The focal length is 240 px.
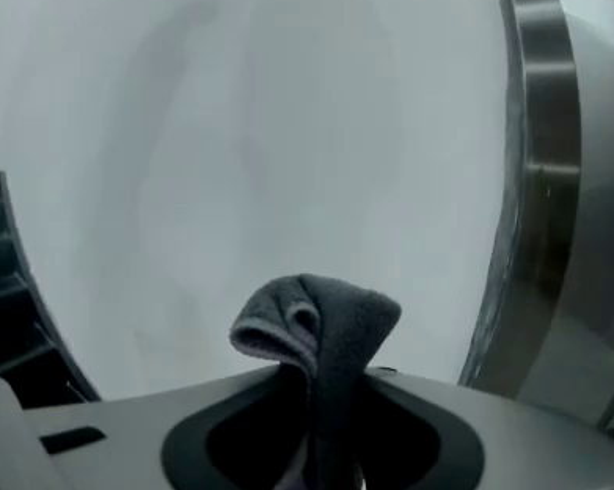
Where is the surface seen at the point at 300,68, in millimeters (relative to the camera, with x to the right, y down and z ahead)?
(-11, -220, 252)

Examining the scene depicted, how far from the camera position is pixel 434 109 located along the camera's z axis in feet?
0.702

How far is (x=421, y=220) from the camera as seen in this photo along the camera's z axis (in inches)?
9.27

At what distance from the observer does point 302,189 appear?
0.272 meters

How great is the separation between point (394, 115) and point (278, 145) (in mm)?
140

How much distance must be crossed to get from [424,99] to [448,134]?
0.047 m

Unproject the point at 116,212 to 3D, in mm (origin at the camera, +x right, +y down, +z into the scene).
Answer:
(-371, -61, 392)

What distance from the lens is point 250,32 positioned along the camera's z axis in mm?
264

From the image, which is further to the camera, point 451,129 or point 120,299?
point 120,299

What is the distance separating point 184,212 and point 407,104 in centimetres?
33.1

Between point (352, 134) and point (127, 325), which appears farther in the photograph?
point (127, 325)

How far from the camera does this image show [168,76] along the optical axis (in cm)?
31.7

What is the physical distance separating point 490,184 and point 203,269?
385 millimetres

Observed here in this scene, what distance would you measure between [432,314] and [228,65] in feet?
1.407

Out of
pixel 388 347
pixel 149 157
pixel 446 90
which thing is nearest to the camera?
pixel 446 90

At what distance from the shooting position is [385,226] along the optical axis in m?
0.248

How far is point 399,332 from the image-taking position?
10.15 inches

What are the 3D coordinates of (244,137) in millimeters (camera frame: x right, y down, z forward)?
(-83, -140, 287)

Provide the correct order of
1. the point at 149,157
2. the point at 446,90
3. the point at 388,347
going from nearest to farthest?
the point at 446,90, the point at 388,347, the point at 149,157

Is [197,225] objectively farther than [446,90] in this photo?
Yes

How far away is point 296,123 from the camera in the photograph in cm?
26.3

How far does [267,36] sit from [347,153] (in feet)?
0.684

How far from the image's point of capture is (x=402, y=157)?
0.232 metres
